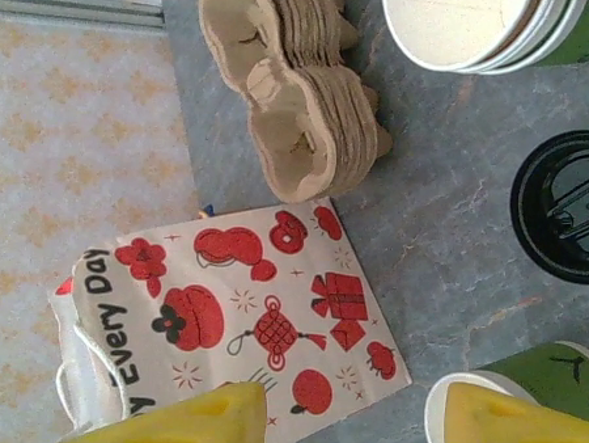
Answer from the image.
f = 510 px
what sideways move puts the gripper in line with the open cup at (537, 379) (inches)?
right: 4

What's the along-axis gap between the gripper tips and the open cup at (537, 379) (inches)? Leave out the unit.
6

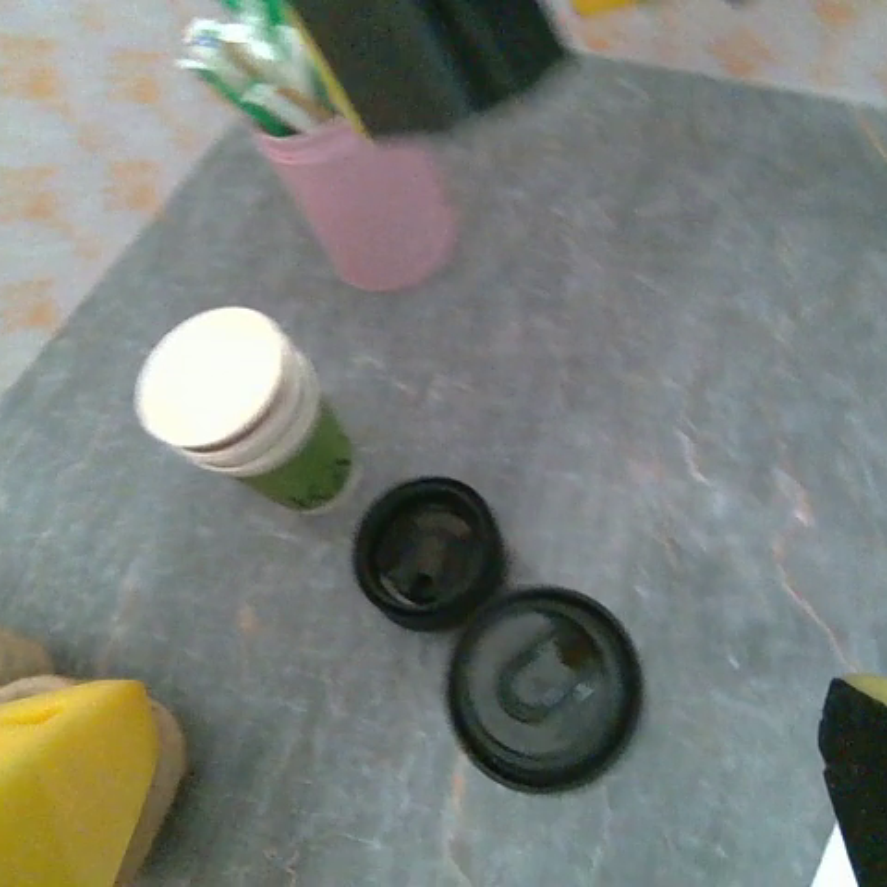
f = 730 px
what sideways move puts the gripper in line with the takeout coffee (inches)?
left: 4

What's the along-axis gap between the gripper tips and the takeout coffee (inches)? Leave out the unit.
12

